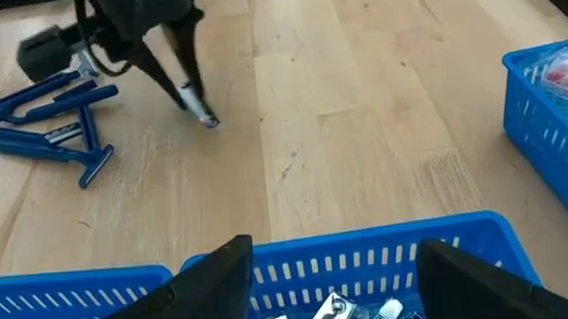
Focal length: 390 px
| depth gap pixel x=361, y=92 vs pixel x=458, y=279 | 10.2 in |
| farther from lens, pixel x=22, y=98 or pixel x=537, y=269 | Pixel x=22, y=98 |
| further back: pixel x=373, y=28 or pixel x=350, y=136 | Pixel x=373, y=28 |
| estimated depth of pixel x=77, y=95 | 14.4 in |
